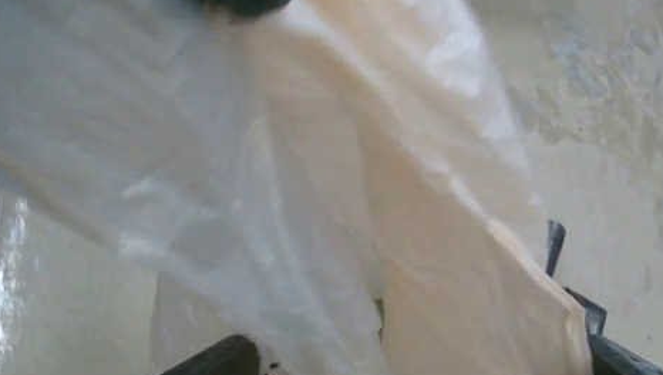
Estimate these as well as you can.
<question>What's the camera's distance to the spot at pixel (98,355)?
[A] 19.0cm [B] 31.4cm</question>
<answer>[B]</answer>
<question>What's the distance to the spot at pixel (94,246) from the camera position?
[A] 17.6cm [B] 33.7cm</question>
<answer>[B]</answer>
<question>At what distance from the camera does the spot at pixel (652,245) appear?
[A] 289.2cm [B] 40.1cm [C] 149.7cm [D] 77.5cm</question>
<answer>[B]</answer>
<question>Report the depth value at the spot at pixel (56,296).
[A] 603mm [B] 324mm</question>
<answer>[B]</answer>
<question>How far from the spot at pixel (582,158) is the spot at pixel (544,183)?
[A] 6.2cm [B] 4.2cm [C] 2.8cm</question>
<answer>[B]</answer>
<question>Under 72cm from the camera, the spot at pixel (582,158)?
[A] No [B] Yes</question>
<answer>[B]</answer>
